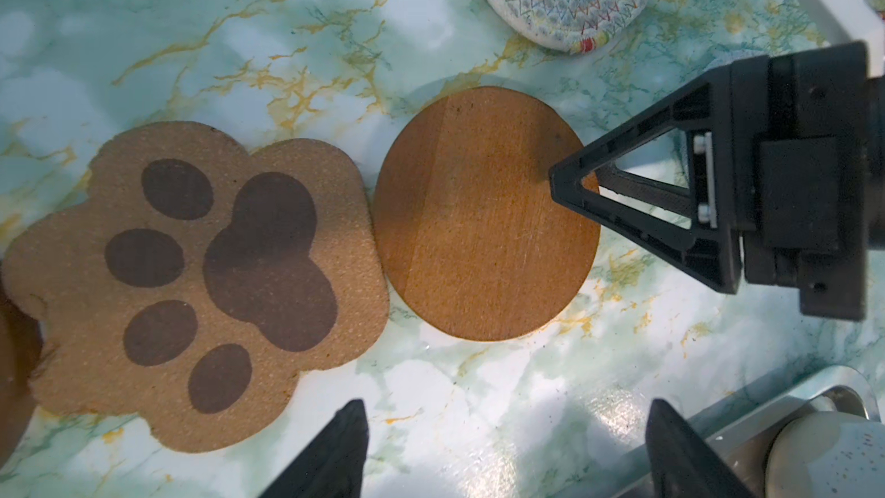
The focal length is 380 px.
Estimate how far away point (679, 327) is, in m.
0.218
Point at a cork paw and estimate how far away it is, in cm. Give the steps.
Position in the image: (202, 285)
Edges: (154, 124), (236, 439)
Span in pixels = √((236 - 154)² + (439 - 124)²) = 325 px
Physical span ≈ 12.1 cm
Depth = focal length × physical span / span in pixels = 380 × 12.1 / 325 = 14.1 cm
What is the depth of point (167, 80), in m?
0.152
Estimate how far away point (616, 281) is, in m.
0.207
